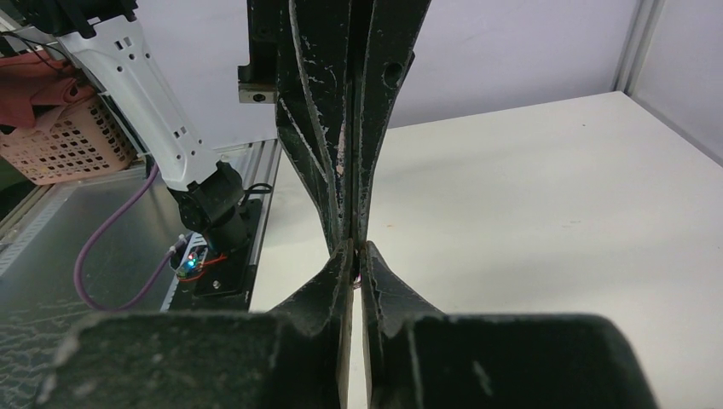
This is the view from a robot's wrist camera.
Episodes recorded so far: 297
[request] Report the depth value at the pink basket at <68, 145>.
[reply] Roughly 76.3 cm.
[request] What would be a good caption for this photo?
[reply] A gripper's view across an empty white tabletop beside a robot arm.
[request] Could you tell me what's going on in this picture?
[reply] A dark gripper with its tips close together hangs over a bare white surface, with a white and black robot arm, a looping purple cable and a pink basket off to the left.
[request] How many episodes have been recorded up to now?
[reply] 297 episodes
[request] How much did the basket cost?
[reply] The photo doesn't show what the basket cost.
